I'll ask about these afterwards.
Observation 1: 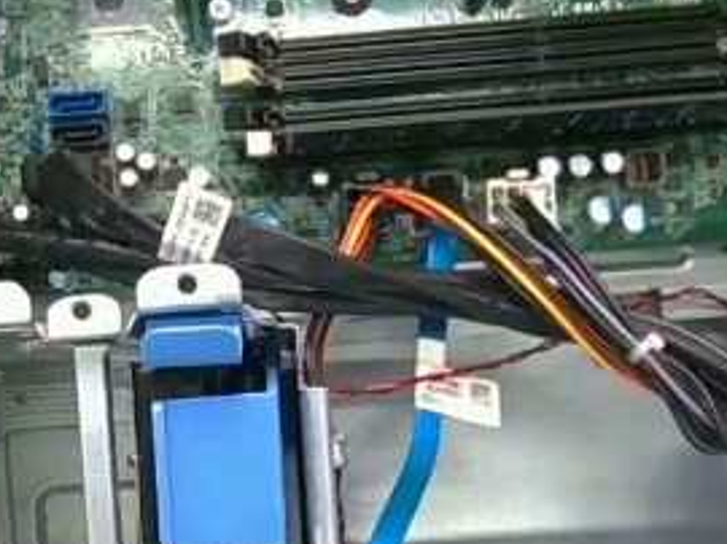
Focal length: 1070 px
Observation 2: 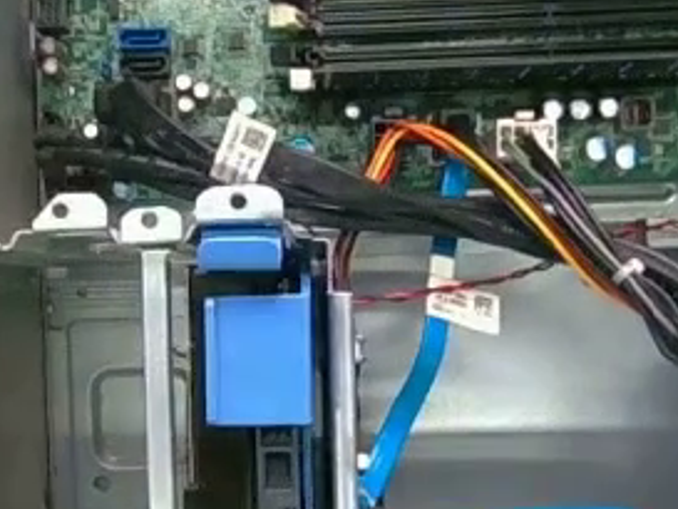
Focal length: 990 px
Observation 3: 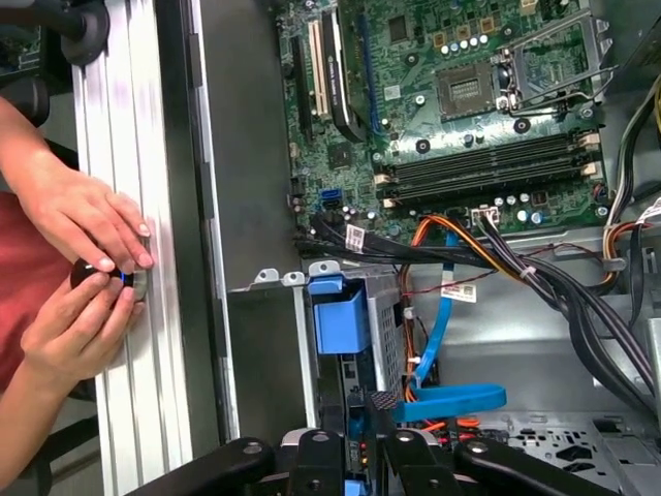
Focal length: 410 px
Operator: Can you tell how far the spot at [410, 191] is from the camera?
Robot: 329 mm.
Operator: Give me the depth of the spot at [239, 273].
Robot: 247 mm.
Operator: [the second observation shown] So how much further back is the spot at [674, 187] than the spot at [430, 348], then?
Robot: 63 mm.
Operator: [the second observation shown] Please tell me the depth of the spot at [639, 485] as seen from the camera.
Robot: 357 mm.
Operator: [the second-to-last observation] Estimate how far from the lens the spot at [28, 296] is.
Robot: 327 mm.
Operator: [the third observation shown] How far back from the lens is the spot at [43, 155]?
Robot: 469 mm.
